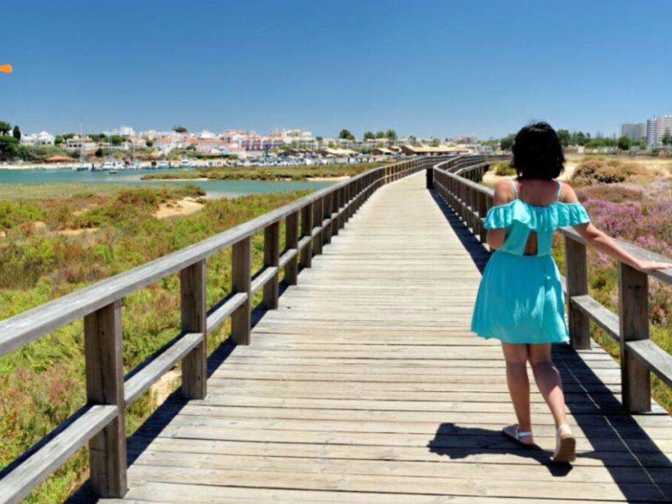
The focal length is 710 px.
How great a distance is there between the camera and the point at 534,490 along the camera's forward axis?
308 centimetres

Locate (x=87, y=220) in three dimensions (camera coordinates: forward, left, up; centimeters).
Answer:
(2476, 856, 108)

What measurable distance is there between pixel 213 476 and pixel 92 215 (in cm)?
2382

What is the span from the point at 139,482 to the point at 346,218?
12422 mm

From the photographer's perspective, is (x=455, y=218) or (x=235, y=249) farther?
(x=455, y=218)

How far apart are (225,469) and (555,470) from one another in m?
1.54

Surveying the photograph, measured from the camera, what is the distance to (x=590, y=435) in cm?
367

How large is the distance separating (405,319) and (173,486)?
11.7ft

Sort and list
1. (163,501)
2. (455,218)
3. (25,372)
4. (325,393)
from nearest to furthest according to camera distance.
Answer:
(163,501) < (325,393) < (25,372) < (455,218)

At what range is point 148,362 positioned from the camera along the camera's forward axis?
357 cm

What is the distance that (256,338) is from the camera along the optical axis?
581 cm

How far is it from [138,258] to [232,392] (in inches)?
409

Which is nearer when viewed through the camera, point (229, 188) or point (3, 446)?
point (3, 446)

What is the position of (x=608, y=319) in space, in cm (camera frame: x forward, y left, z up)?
(432, -166, -41)

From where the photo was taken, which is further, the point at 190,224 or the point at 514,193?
the point at 190,224

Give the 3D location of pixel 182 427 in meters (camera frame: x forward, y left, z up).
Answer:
(3.90, 0.83, -0.96)

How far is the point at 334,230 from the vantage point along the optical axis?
13034 millimetres

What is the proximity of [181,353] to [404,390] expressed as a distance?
1.48 m

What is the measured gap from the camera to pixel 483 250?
1055 centimetres

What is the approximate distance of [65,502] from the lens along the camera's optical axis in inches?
121

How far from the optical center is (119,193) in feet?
132

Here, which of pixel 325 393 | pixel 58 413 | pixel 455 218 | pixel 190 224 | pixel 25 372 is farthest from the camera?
pixel 190 224

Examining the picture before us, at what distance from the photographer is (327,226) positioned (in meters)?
12.0
